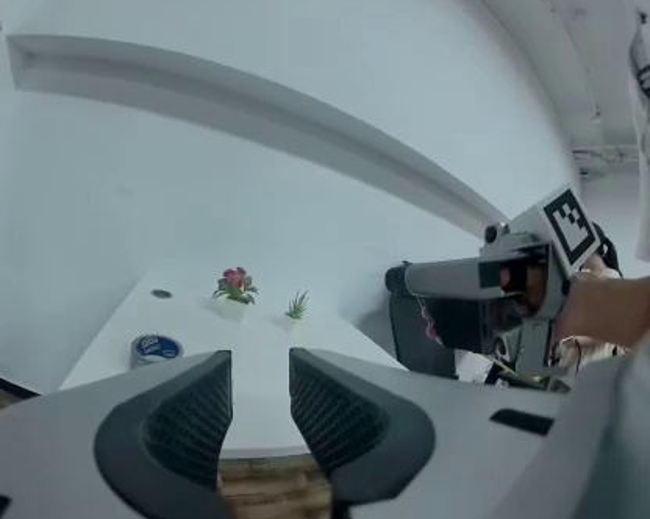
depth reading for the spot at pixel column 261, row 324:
68.1 cm
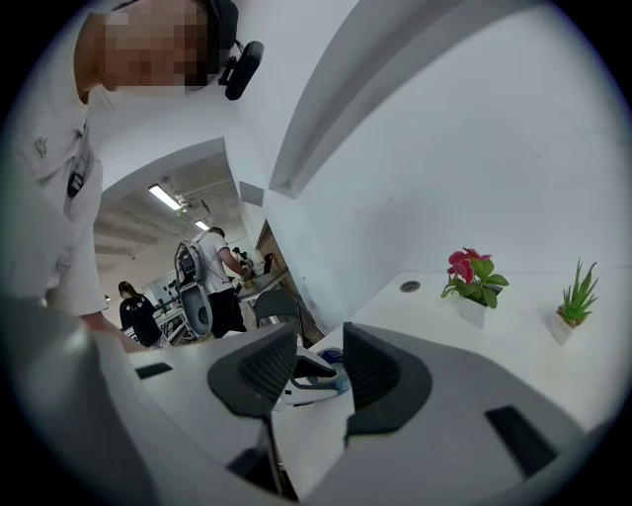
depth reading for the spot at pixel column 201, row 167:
202.7 cm
